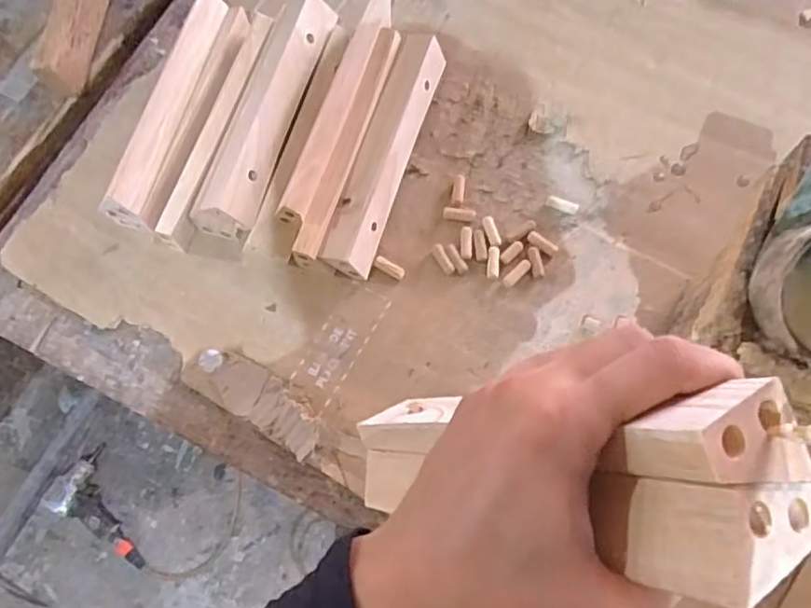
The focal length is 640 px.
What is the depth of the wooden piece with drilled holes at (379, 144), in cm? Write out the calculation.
Opposite edges: (428, 35), (341, 272)
True size ≈ 24.2 cm
Apparent size = √((428 − 341)² + (272 − 35)²) = 252 px
Depth = focal length × true size / apparent size = 640 × 24.2 / 252 = 61.5 cm
